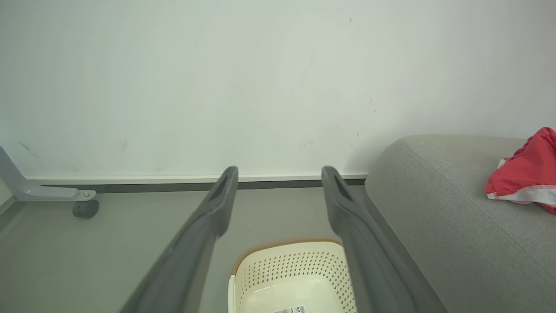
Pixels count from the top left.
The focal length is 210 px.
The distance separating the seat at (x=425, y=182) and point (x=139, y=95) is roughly 80.4 cm.
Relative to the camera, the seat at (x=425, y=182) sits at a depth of 53.9 cm.
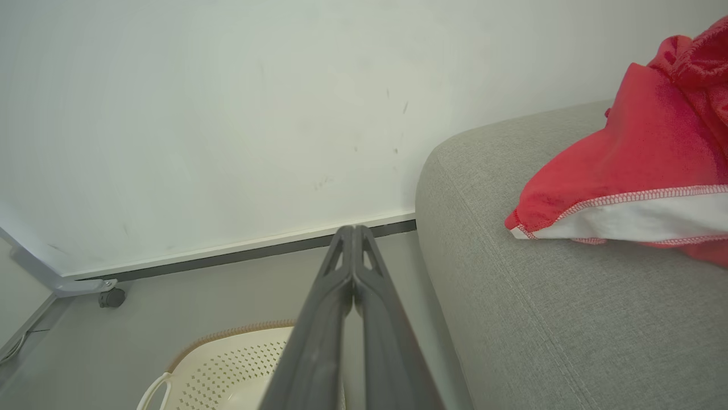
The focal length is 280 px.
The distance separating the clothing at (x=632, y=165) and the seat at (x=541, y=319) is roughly 13.9 cm.
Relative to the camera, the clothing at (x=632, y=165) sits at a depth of 20.6 cm.
